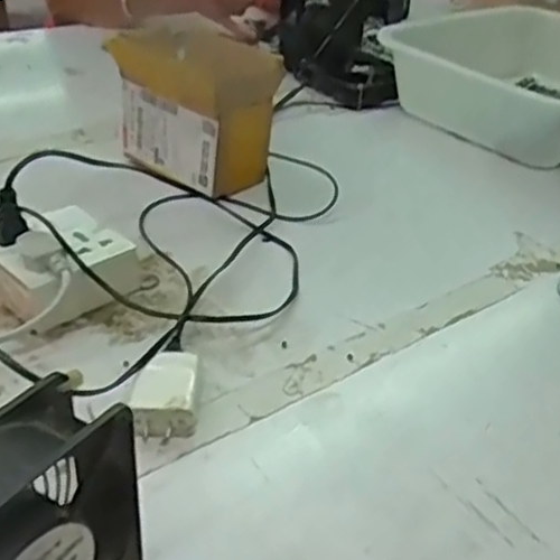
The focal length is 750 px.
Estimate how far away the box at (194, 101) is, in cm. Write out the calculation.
Opposite edges: (118, 71), (285, 72)
Real size ≈ 16.3 cm
Size in the image = √((285 − 118)² + (72 − 71)²) = 167 px
Depth = focal length × real size ÷ size in the image = 750 × 16.3 ÷ 167 = 73.2 cm
